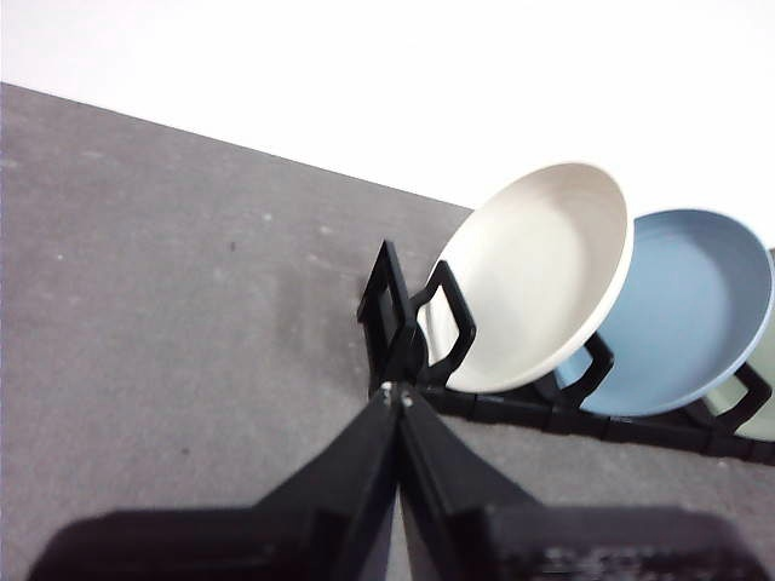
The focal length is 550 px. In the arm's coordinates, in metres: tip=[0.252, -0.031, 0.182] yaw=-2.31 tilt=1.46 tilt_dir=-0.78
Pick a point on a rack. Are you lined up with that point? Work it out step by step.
Rack: at (412, 317)
Spot straight below the gripper: below the image
Error right in the image: about 0.043 m
Error up in the image: about 0.217 m
Image right, in the arm's axes = (cos(yaw), sin(yaw)) = (cos(-2.31), sin(-2.31)) = (-0.674, -0.739)
Image up, in the arm's axes = (-sin(yaw), cos(yaw)) = (0.739, -0.674)
Move = error right * image right + error up * image up = 0.043 * (-0.674, -0.739) + 0.217 * (0.739, -0.674) = (0.131, -0.178) m
Goal = tip + move = (0.252, -0.031) + (0.131, -0.178) = (0.383, -0.209) m
Length of the move = sqrt(0.131^2 + (-0.178)^2) = 0.221 m
Lined up (within 0.02 m)? 0.221 >= 0.02, so no
